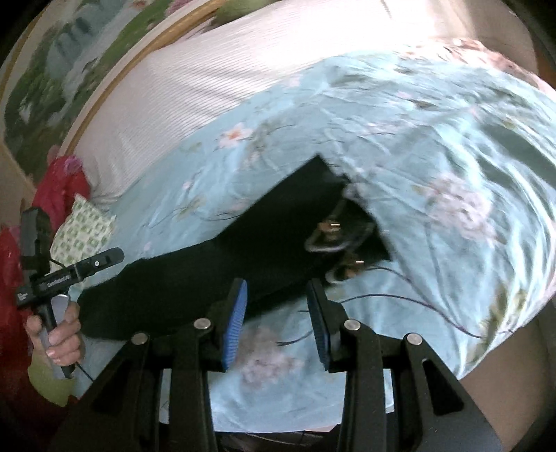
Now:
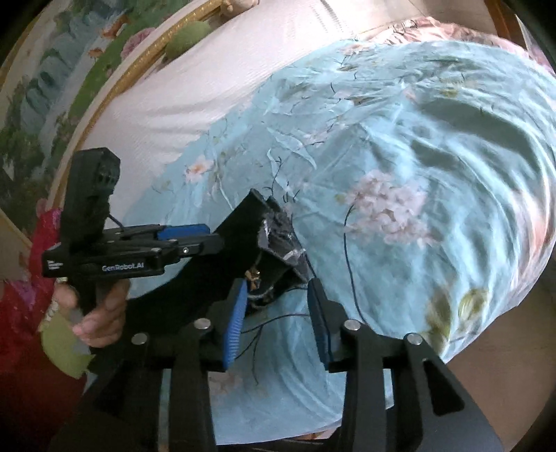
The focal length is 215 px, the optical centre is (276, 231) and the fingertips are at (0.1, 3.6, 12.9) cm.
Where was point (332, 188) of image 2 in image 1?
[409, 179]
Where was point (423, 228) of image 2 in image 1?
[491, 231]
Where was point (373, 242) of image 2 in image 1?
[452, 234]
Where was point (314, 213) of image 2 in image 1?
[393, 198]
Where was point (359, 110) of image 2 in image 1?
[424, 114]
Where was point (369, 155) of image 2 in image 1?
[443, 157]
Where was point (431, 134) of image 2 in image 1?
[492, 153]
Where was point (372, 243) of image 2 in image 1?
[451, 235]
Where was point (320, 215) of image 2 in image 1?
[400, 200]
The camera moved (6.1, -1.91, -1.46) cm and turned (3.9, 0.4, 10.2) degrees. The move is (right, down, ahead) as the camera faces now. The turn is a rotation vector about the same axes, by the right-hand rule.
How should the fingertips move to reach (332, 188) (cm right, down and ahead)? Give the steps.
Match in image 1: (409, 179)
Lens distortion: too large to triangulate
Estimated depth ~ 18.2 cm
Right of the camera ~ 4.9 cm
Down from the camera ~ -3.7 cm
From the fingertips = (right, down, depth) - fingertips = (4.9, -3.7, 18.2) - (0.1, 3.6, 12.9) = (4.8, -7.3, 5.3) cm
Is that point where the fingertips would close? no
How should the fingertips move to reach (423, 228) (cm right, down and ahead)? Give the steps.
Match in image 1: (491, 231)
Lens distortion: too large to triangulate
Estimated depth ~ 11.0 cm
Right of the camera ~ 9.1 cm
Down from the camera ~ -0.1 cm
From the fingertips = (right, down, depth) - fingertips = (9.1, -0.1, 11.0) - (0.1, 3.6, 12.9) = (9.0, -3.7, -1.9) cm
Is that point where the fingertips would close? no
